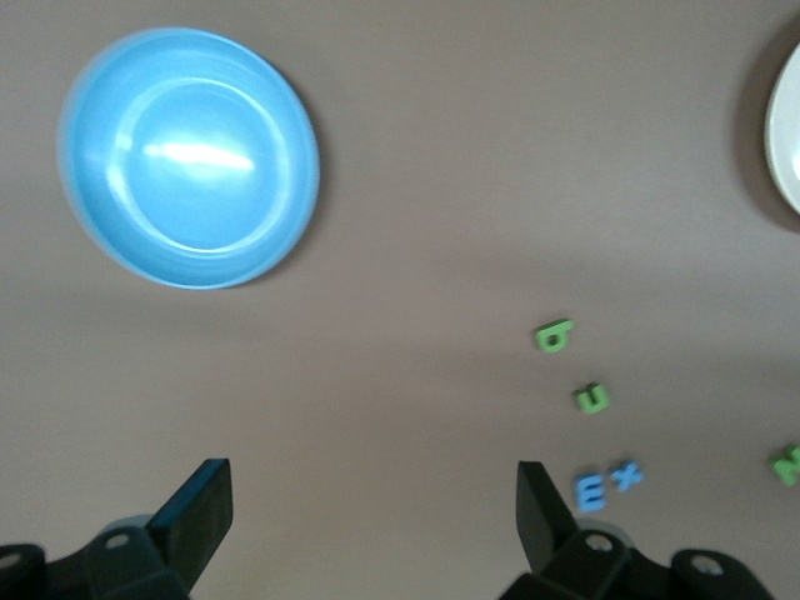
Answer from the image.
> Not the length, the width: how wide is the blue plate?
~8.1 inches
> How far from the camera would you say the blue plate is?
~15.6 inches
